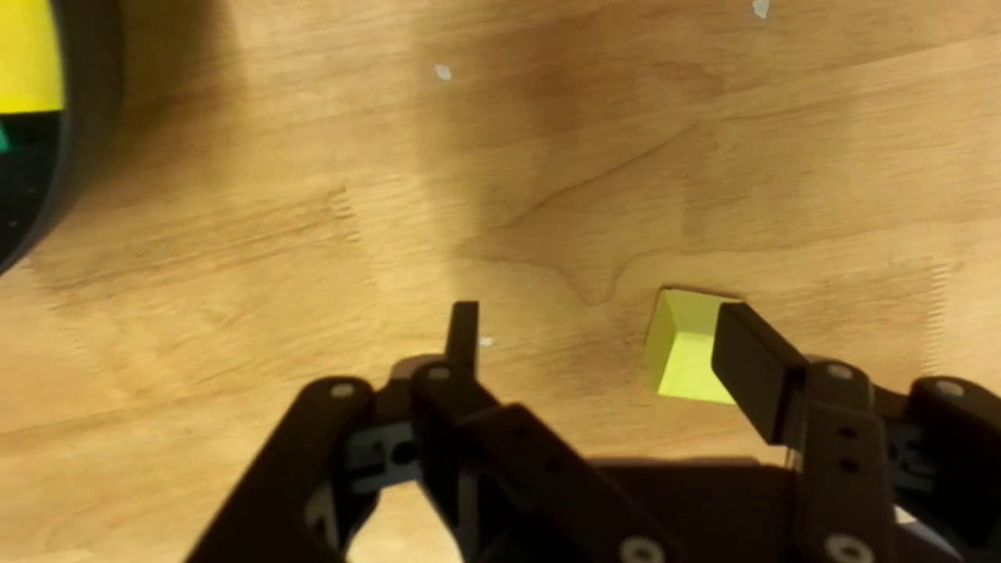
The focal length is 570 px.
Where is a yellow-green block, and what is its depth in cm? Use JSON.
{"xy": [686, 310], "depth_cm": 22.0}
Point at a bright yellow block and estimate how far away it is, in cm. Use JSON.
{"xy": [29, 44], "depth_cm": 14.3}
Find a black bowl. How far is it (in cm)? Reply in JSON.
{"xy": [60, 163], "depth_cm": 14.2}
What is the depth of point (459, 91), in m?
0.198
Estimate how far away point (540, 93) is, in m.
0.199
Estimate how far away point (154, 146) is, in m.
0.206
